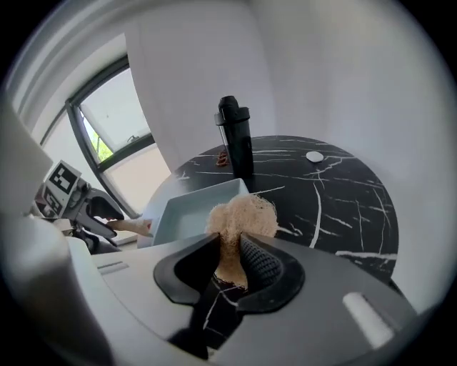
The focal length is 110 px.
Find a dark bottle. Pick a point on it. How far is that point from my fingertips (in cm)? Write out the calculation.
Where the fingertips would meet: pixel (222, 231), depth ≈ 10.7 cm
Dark bottle: pixel (232, 119), depth ≈ 21.6 cm
Forward = object depth - fingertip depth = 21.6 - 10.7 = 10.9 cm
Right of the fingertips ≈ 1.3 cm
Down from the fingertips ≈ -18.7 cm
Distance = sqrt(forward^2 + right^2 + down^2) = sqrt(10.9^2 + 1.3^2 + (-18.7)^2) = 21.7 cm
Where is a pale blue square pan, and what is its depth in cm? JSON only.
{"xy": [186, 212], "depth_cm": 25.4}
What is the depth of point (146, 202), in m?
1.203
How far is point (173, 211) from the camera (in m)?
0.256
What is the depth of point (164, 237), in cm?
18.6
